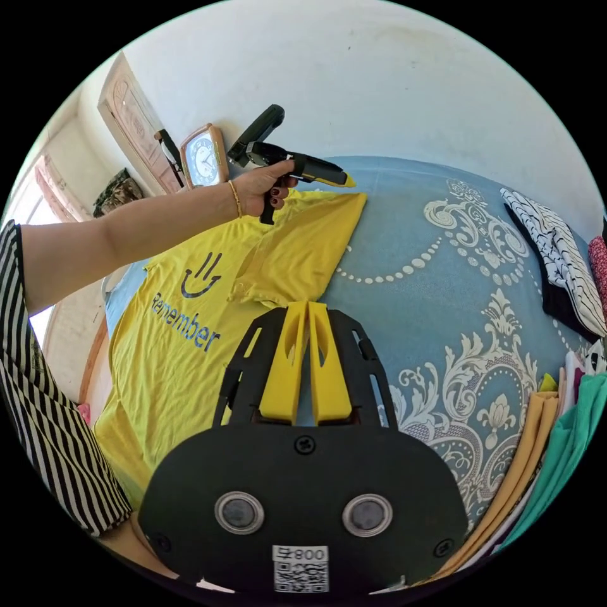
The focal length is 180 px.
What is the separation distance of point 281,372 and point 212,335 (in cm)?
24.6

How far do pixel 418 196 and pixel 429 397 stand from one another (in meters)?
0.39

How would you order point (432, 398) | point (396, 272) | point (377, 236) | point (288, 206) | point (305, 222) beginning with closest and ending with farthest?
1. point (432, 398)
2. point (396, 272)
3. point (377, 236)
4. point (305, 222)
5. point (288, 206)

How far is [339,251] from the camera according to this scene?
0.27m

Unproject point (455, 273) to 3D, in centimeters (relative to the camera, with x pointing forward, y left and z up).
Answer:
(20.1, -22.0, 5.2)

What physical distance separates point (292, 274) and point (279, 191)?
0.457 ft

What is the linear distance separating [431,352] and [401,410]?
0.07m

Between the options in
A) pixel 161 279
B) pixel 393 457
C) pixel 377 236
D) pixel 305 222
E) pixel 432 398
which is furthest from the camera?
pixel 161 279

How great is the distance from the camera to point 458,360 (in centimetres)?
15.3

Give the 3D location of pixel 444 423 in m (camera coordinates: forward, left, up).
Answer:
(0.128, -0.147, -0.123)

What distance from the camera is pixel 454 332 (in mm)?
168

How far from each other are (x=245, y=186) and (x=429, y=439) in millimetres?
403

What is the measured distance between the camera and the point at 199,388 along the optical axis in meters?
0.23

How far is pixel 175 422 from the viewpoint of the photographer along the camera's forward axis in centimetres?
20.0

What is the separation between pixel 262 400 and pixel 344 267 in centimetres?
23.5

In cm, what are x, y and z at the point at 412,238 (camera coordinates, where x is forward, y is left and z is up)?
(25.1, -17.9, 11.7)

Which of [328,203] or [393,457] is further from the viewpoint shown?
[328,203]

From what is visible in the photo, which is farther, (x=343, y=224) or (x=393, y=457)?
(x=343, y=224)

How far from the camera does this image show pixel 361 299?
22.8 cm

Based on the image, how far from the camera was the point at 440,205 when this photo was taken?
0.27 metres

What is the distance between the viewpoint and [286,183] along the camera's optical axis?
24.9 centimetres

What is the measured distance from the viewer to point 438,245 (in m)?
0.23

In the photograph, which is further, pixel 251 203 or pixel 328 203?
pixel 328 203
